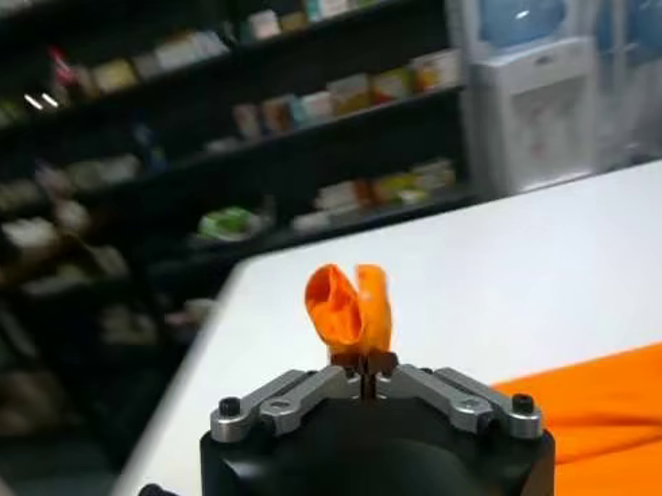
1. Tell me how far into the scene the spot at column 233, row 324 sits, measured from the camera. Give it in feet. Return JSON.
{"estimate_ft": 1.8}
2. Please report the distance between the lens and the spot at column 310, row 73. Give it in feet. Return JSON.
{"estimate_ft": 5.8}
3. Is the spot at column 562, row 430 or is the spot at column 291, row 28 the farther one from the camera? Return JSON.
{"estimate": "spot at column 291, row 28"}
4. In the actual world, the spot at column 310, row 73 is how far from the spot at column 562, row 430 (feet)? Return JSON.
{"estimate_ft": 5.5}
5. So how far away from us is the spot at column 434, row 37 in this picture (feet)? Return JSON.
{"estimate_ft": 5.5}
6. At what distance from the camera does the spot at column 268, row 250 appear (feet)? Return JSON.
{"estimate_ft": 5.7}
